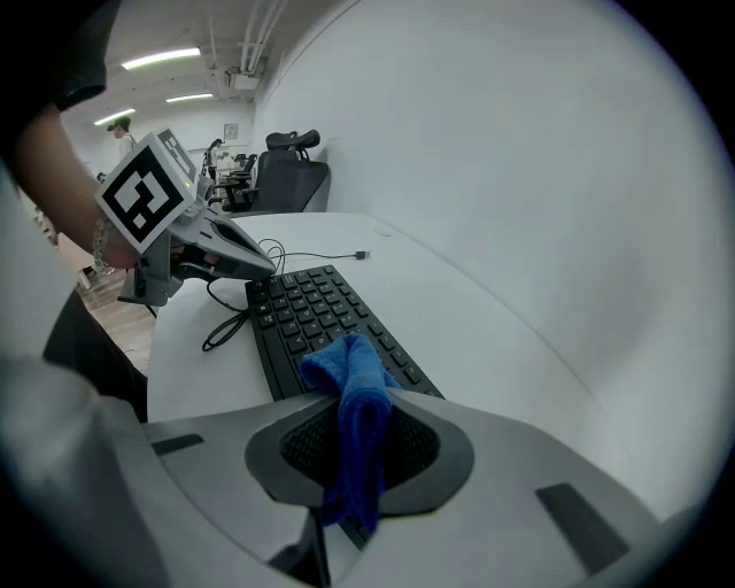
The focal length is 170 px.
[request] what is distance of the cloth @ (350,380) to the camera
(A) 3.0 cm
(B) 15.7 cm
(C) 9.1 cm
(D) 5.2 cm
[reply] (C)
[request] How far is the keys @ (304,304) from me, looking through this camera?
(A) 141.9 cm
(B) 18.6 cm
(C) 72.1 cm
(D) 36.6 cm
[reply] (B)
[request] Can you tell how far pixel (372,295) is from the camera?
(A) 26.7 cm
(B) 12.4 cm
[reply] (A)
